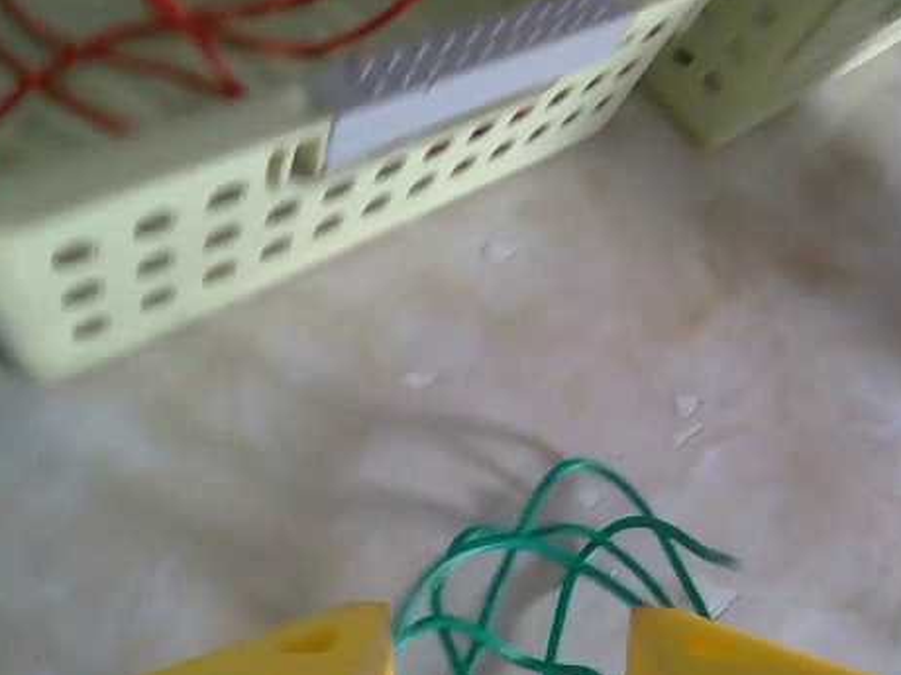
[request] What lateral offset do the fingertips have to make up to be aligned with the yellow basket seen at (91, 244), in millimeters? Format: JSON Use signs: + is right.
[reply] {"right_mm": -74}
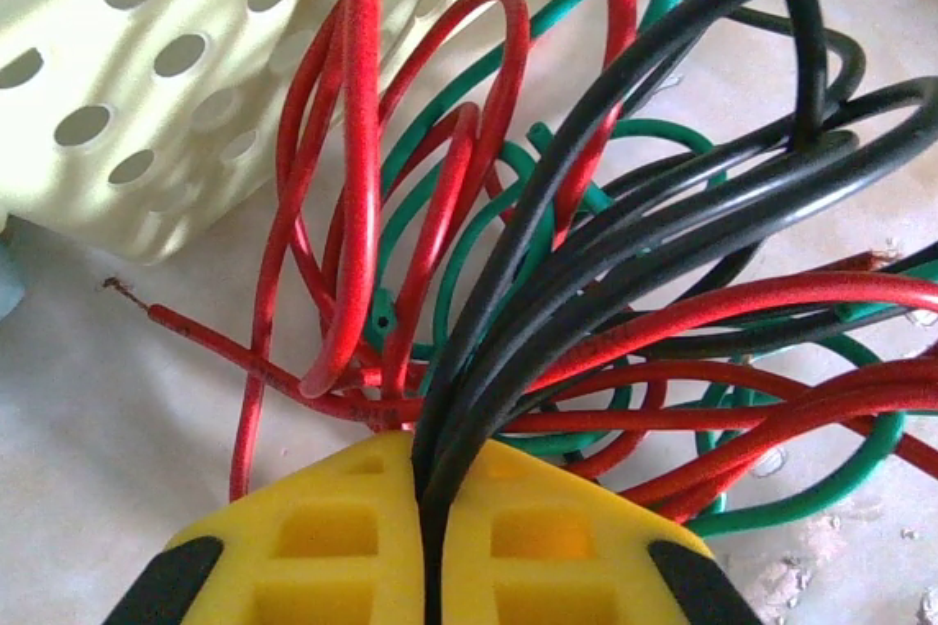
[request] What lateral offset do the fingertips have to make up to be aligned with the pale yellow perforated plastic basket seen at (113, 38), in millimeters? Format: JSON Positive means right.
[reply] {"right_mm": -35}
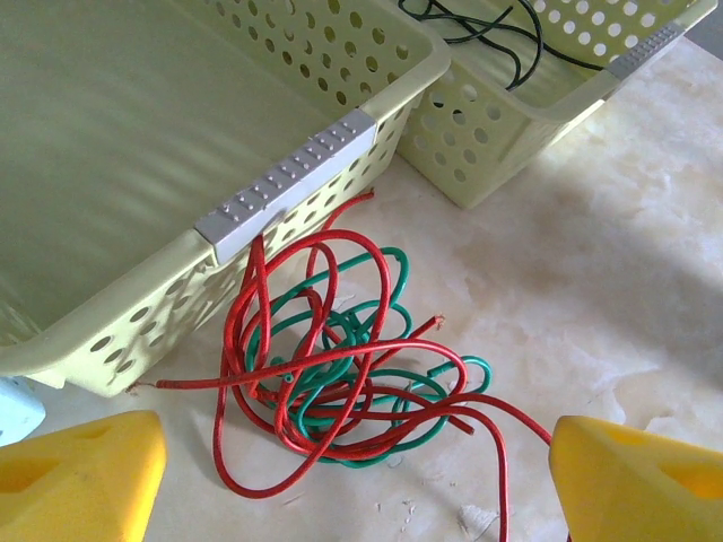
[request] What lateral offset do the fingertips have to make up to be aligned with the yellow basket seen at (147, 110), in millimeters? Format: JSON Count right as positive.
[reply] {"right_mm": -122}
